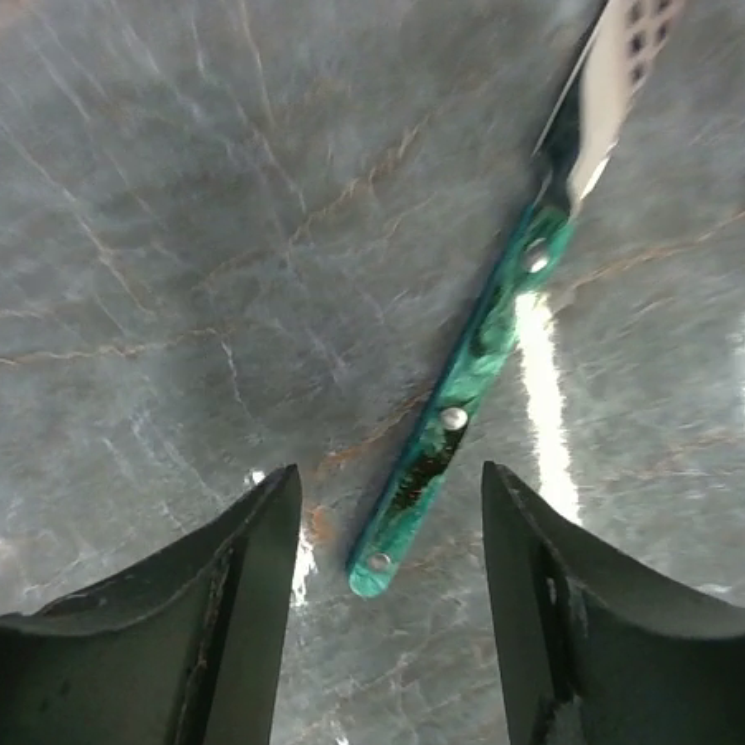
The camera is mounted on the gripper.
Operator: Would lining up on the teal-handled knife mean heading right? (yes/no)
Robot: Yes
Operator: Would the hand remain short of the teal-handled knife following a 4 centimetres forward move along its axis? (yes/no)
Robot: Yes
